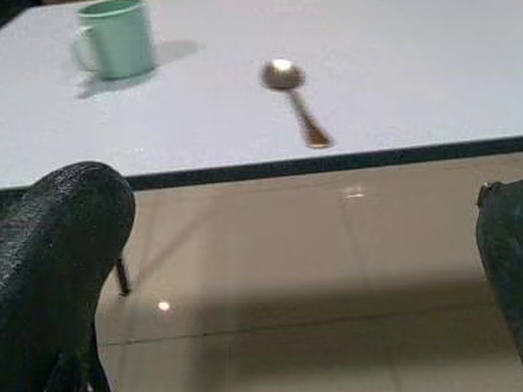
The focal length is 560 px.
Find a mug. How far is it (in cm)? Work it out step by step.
Position in the image: (116, 39)
Endpoints: (75, 45), (150, 35)
Size in the image = sqrt((150 - 75)**2 + (45 - 35)**2) = 76 px
Physical size ~ 8.1 cm
Depth = focal length * physical size / size in the image = 560 * 8.1 / 76 = 59.7 cm
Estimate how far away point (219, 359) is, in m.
1.049
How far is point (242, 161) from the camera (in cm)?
44.2
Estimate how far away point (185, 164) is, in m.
0.448
